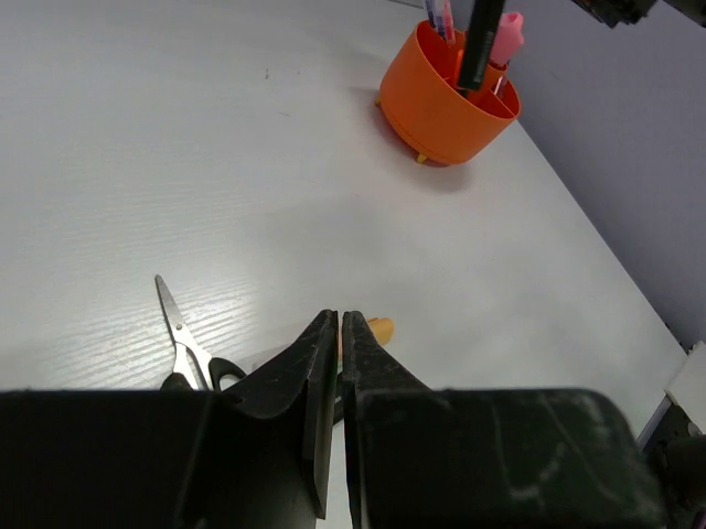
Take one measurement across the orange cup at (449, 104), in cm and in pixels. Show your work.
Actual span ~ 13.7 cm
Opposite edges: (400, 51), (486, 144)
Apparent span = sqrt((486 - 400)**2 + (144 - 51)**2) = 127 px
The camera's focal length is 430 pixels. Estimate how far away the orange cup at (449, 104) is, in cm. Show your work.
Distance from the camera = focal length * actual span / apparent span = 430 * 13.7 / 127 = 46.4 cm
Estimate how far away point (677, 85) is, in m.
0.607
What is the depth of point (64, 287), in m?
0.248
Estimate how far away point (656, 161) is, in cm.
64.5
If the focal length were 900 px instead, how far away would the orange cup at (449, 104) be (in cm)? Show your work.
Distance from the camera = focal length * actual span / apparent span = 900 * 13.7 / 127 = 97.1 cm
